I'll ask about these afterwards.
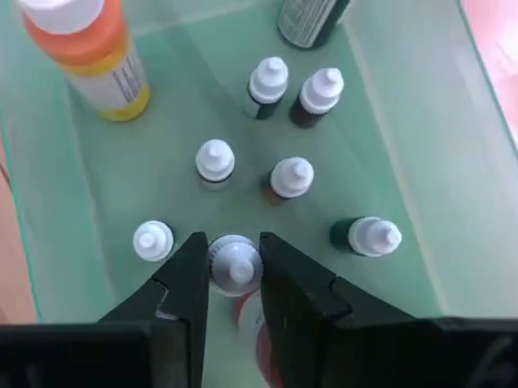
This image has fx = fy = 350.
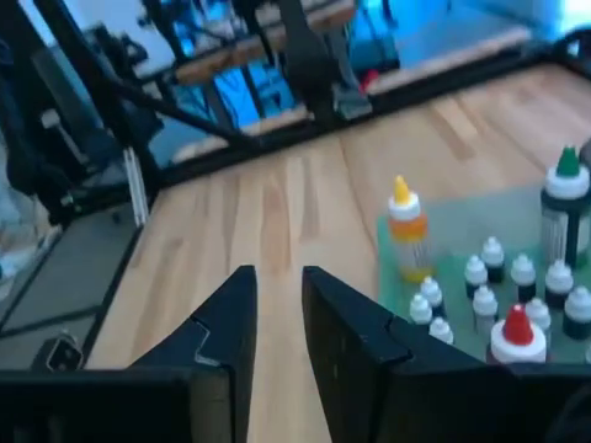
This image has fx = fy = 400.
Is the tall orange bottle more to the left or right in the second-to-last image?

Left

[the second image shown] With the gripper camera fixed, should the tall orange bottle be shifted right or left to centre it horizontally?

Left

